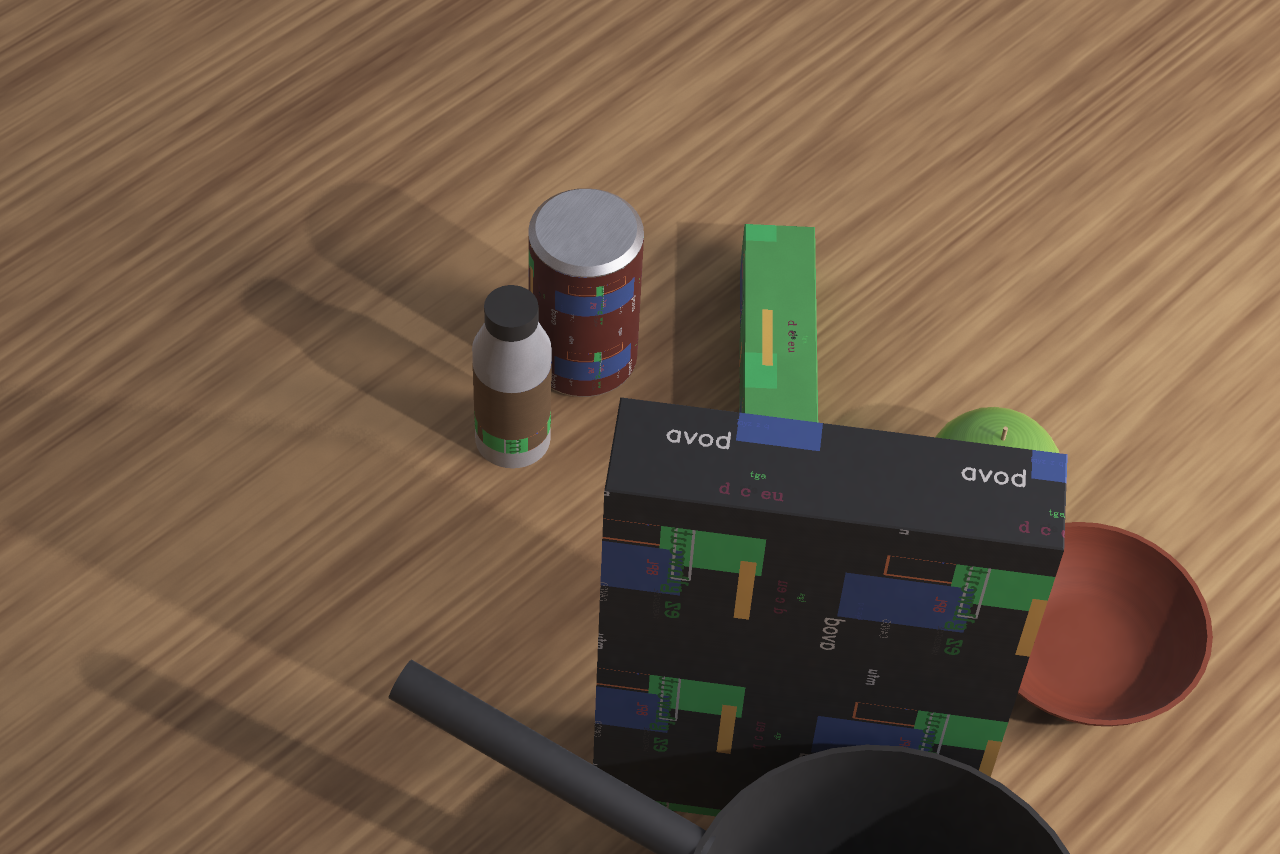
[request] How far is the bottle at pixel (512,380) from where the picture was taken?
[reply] The camera is separated from the bottle at pixel (512,380) by 4.5 feet.
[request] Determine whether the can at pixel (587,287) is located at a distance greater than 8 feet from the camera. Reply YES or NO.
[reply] NO
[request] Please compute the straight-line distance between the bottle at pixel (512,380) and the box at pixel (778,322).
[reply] The 3D distance between the bottle at pixel (512,380) and the box at pixel (778,322) comes to 0.6 feet.
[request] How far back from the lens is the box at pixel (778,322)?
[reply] The estimated depth of the box at pixel (778,322) from the camera is 4.8 feet.
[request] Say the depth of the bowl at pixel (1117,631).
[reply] The camera is separated from the bowl at pixel (1117,631) by 4.5 feet.
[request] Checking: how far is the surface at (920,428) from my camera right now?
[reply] The surface at (920,428) sits 4.8 feet from the camera.
